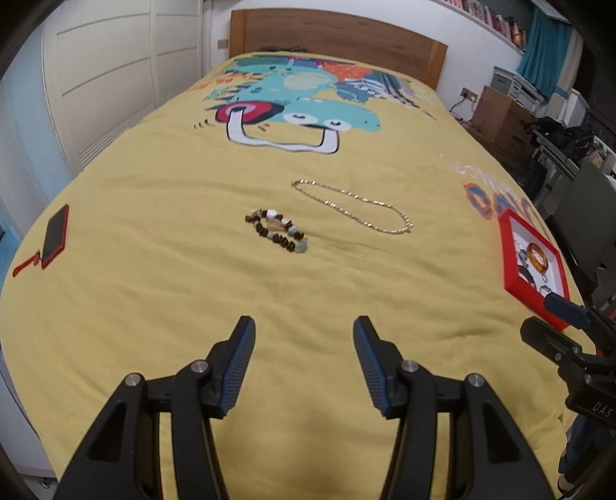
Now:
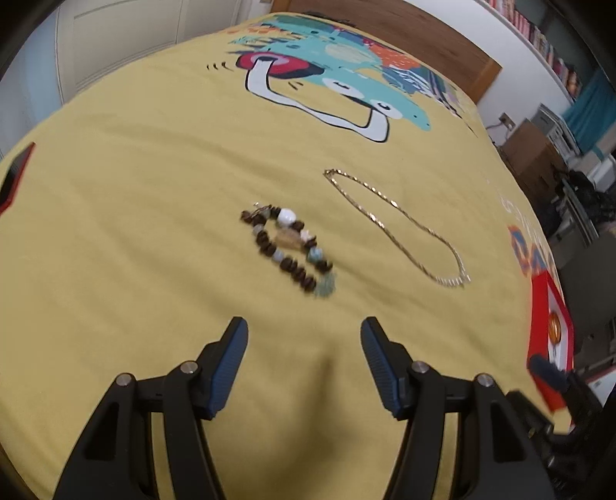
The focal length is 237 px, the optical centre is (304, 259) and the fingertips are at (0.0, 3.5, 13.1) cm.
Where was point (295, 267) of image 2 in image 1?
[281, 238]
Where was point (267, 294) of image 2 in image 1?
[267, 255]
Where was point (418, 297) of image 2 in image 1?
[369, 243]
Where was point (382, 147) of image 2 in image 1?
[333, 156]
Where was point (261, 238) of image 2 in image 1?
[258, 227]
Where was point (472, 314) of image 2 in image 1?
[422, 249]
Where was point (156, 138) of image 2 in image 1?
[176, 186]
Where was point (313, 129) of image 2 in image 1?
[281, 157]
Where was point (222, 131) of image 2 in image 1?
[221, 173]
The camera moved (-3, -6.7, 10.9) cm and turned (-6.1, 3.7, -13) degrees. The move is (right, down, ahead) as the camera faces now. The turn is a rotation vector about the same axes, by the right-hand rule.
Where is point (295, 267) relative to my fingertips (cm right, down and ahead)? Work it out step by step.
Same point in image 1: (281, 238)
Lens distortion: small
With the camera's turn undone = (281, 238) rotated by (6.1, -3.7, 13) degrees = (273, 206)
Disparity in y = 206 - 267 = -61 px
Pixels from centre = 206 - 259 = -53 px
Depth = (focal length * move down - pixels from centre * move ahead) / disparity = (237 * (-6.7) - (-53) * 10.9) / (-61) = (-1587.9 - (-577.7)) / (-61) = -1010.2 / (-61) = 16.6 cm
Right of the camera = (x - centre x) * depth / focal length = (295 - 304) * 16.6 / 237 = -0.6 cm
Down from the camera = (y - centre y) * depth / focal length = (267 - 259) * 16.6 / 237 = 0.6 cm
From the fingertips = (right, down, depth) - fingertips = (-0.6, 0.6, 16.6) - (0.0, 3.5, 13.1) = (-0.6, -2.9, 3.5) cm
Between the fingers? no
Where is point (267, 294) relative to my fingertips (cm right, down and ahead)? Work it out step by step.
Same point in image 1: (267, 255)
Lens distortion: small
With the camera's turn undone = (267, 255) rotated by (6.1, -3.7, 13) degrees = (256, 219)
Disparity in y = 219 - 294 = -75 px
Pixels from centre = 219 - 259 = -40 px
Depth = (focal length * move down - pixels from centre * move ahead) / disparity = (237 * (-6.7) - (-40) * 10.9) / (-75) = (-1587.9 - (-436)) / (-75) = -1151.9 / (-75) = 15.4 cm
Right of the camera = (x - centre x) * depth / focal length = (267 - 304) * 15.4 / 237 = -2.4 cm
Down from the camera = (y - centre y) * depth / focal length = (294 - 259) * 15.4 / 237 = 2.3 cm
From the fingertips = (right, down, depth) - fingertips = (-2.4, 2.3, 15.4) - (0.0, 3.5, 13.1) = (-2.4, -1.2, 2.3) cm
Between the fingers? no
